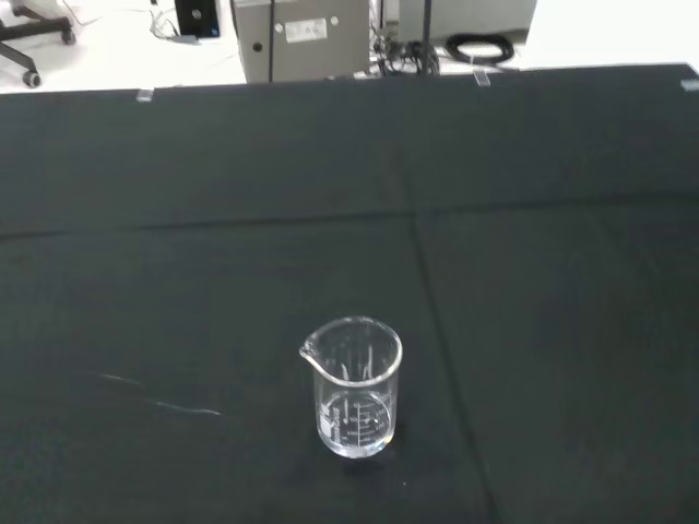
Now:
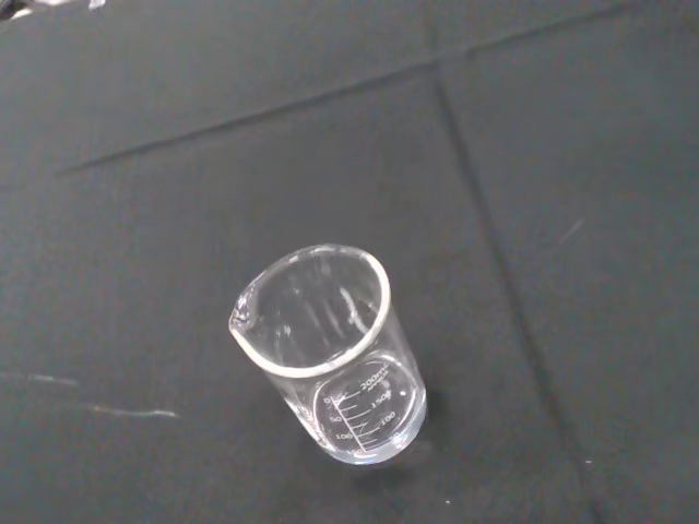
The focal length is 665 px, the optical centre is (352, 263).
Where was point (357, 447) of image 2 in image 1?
[356, 442]
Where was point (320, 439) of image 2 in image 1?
[332, 434]
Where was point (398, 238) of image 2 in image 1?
[380, 323]
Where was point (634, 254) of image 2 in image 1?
[525, 360]
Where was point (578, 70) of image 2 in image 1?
[502, 239]
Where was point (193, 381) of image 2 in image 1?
[234, 392]
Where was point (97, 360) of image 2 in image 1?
[159, 368]
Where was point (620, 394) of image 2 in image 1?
[510, 438]
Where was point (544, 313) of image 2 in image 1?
[470, 385]
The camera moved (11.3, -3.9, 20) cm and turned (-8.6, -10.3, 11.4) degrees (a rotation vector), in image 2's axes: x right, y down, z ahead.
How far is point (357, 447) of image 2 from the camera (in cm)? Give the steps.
Match in image 1: (356, 442)
Lens distortion: small
Corrected for the turn = (356, 442) rotated by (8.6, 10.3, -11.4) degrees = (500, 325)
Shift in x = 500 - 357 = 143 px
Pixels from centre = 500 - 352 = 148 px
Depth = (focal length * move right - pixels from centre * move ahead) / shift = (665 * 11.3 - 148 * 20) / 143 = (7514.5 - 2960) / 143 = 4554.5 / 143 = 31.8 cm
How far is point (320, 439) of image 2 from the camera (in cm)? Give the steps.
Match in image 1: (332, 434)
Lens distortion: small
Corrected for the turn = (332, 434) rotated by (8.6, 10.3, -11.4) degrees = (475, 322)
Shift in x = 475 - 320 = 155 px
Pixels from centre = 475 - 352 = 123 px
Depth = (focal length * move right - pixels from centre * move ahead) / shift = (665 * 11.3 - 123 * 20) / 155 = (7514.5 - 2460) / 155 = 5054.5 / 155 = 32.6 cm
